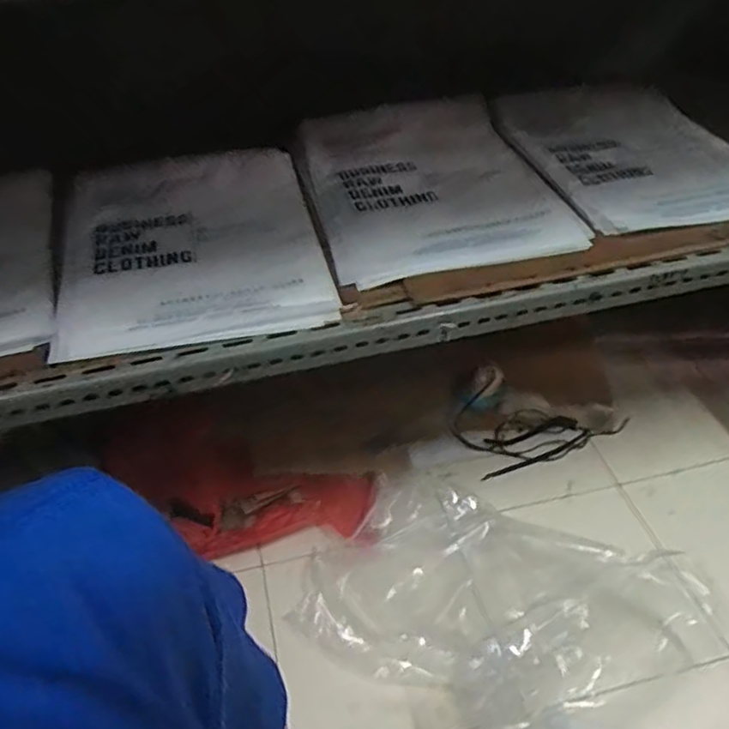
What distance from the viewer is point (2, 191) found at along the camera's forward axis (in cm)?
92.7

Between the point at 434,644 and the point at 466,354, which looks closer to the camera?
the point at 434,644

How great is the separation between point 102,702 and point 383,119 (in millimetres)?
962

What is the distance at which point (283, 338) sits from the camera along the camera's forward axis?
74.2 centimetres

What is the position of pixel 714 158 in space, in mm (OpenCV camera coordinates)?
(521, -306, 998)

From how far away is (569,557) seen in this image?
0.911m

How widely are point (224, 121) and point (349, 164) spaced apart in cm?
19.4

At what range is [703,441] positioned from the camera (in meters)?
1.154

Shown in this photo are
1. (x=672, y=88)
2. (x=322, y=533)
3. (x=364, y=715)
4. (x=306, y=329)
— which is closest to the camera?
(x=306, y=329)

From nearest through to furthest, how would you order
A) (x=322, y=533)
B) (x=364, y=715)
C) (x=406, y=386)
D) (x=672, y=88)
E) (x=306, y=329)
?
(x=306, y=329), (x=364, y=715), (x=322, y=533), (x=406, y=386), (x=672, y=88)

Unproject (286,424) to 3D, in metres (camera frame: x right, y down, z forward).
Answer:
(-0.134, 0.103, 1.160)

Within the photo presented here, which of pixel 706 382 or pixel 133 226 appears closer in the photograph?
pixel 133 226

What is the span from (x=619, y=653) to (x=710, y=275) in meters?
0.494

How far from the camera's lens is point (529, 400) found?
119.9 cm

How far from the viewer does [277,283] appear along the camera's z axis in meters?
0.786

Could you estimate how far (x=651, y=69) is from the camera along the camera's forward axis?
1317 millimetres

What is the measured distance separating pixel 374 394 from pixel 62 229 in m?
0.552

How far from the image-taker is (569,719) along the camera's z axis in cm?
80.2

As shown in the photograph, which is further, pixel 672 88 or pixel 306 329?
pixel 672 88

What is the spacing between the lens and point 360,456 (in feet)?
3.723

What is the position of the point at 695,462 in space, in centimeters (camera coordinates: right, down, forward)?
(55.1, 16.4, 112.1)

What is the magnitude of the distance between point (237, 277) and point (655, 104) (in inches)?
30.63

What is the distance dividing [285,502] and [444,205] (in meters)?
0.499
